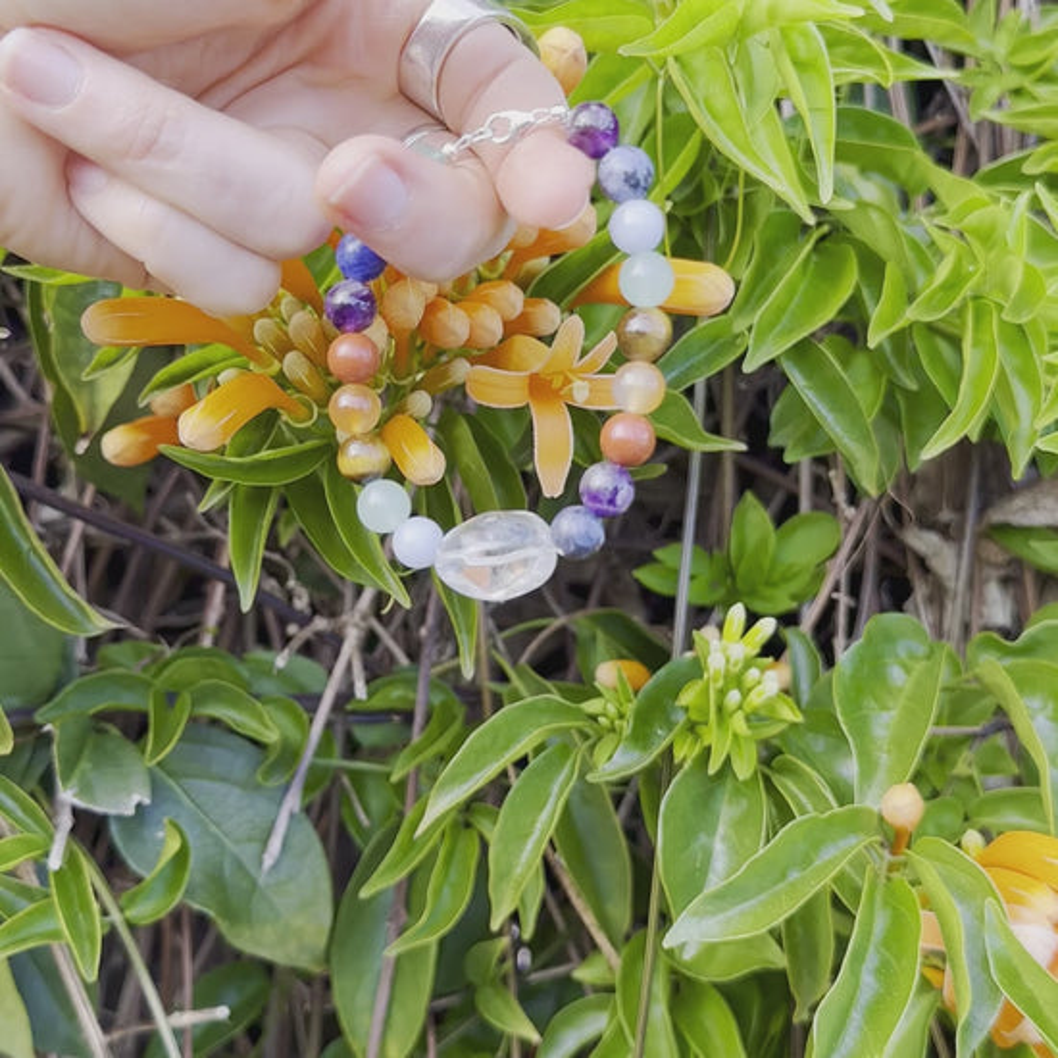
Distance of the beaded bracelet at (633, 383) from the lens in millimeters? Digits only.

268

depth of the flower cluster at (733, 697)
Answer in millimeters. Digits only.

295

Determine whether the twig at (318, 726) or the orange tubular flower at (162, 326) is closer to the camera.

orange tubular flower

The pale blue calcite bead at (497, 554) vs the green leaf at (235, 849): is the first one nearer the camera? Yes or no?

yes

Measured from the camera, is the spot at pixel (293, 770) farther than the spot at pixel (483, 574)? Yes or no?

yes

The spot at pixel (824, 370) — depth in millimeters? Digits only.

321

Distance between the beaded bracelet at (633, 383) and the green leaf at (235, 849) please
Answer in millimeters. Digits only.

127

